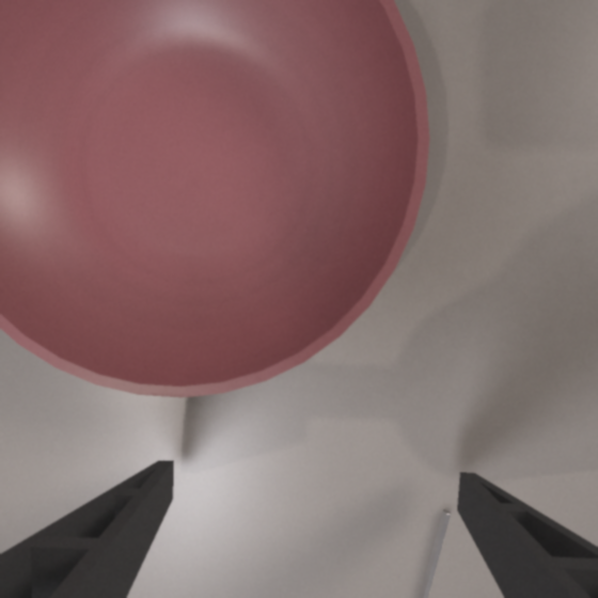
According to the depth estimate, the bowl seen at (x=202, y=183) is 5.3 inches from the camera.
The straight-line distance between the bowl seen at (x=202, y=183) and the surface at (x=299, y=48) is 2.0 inches.
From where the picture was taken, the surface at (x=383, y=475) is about 5.8 inches away.
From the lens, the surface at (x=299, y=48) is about 4.9 inches away.
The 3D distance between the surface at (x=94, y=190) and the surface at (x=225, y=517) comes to 4.8 inches.
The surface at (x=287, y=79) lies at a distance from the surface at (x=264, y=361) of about 3.5 inches.
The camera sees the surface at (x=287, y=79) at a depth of 5.1 inches.
